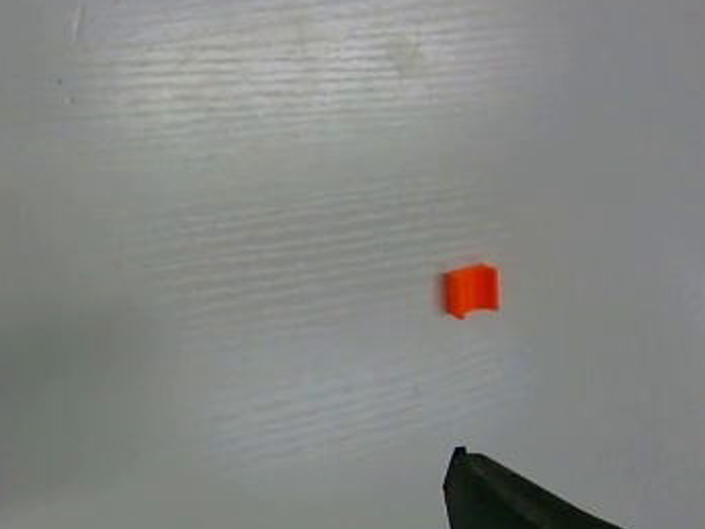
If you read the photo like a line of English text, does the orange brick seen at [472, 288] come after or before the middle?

after

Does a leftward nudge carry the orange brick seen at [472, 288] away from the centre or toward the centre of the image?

toward the centre

